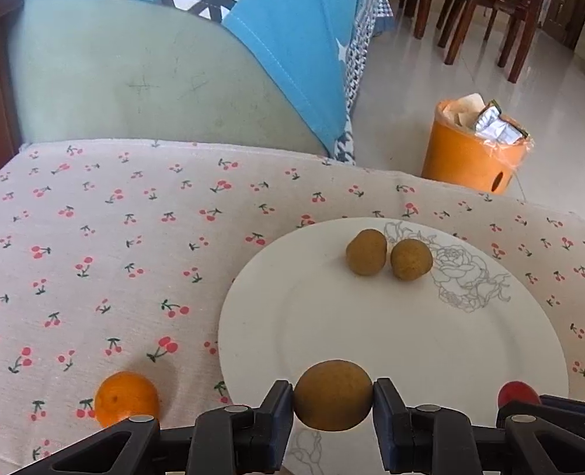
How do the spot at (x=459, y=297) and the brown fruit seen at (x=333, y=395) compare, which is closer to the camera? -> It looks like the brown fruit seen at (x=333, y=395) is nearer.
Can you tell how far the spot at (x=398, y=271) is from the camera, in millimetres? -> 268 millimetres.
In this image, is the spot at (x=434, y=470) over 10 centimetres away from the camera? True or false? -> False.
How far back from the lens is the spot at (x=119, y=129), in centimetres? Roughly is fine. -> Roughly 38 centimetres.
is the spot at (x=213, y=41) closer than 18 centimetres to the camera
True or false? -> False.
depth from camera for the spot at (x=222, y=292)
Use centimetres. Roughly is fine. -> Approximately 26 centimetres.
